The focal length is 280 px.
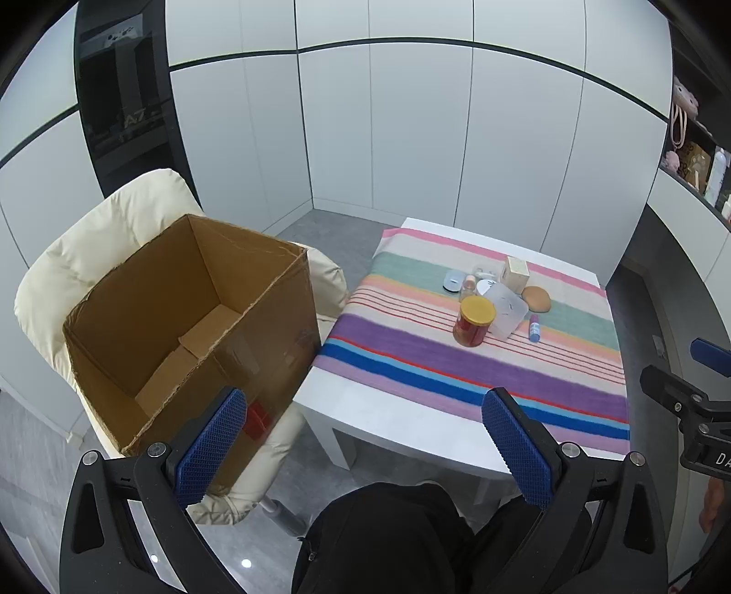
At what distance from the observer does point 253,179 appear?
118.7 cm

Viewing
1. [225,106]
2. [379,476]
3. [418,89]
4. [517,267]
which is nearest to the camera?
[517,267]

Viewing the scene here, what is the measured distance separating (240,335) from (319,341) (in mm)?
199

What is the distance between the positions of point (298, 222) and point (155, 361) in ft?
4.372

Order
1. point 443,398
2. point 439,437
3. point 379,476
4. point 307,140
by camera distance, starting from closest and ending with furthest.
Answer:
point 439,437, point 443,398, point 379,476, point 307,140

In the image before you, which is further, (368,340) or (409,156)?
(409,156)

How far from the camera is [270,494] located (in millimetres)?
626

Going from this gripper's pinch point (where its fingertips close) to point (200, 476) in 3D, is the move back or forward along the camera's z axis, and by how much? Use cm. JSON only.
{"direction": "back", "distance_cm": 6.7}

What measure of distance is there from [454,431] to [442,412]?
3.1 centimetres

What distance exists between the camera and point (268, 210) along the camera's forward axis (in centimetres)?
137.3

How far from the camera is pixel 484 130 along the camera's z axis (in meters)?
0.931

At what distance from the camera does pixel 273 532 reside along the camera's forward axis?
550 millimetres

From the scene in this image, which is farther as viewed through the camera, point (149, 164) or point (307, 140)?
point (307, 140)

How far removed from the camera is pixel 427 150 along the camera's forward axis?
1.125 meters

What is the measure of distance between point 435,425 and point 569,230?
3.974 ft

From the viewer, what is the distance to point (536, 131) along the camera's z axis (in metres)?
0.811

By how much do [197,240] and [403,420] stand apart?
0.446 m

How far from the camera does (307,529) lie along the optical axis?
21.60 inches

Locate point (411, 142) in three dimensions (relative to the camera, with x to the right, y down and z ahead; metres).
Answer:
(0.225, -0.781, 1.135)

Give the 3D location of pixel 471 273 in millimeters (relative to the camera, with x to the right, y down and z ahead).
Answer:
(219, -73, 537)

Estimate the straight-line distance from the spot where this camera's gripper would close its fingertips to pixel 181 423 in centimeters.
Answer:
18.6

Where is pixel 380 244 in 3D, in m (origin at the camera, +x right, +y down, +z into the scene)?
(0.040, -0.150, 0.641)

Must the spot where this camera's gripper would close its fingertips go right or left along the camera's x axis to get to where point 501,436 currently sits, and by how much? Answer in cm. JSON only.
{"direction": "right", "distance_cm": 5.1}

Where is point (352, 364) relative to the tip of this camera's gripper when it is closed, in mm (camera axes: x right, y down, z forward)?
(-16, 46, 271)

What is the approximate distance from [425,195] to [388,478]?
4.055 feet

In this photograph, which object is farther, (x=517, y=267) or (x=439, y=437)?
(x=517, y=267)

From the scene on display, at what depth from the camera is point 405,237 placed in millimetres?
626
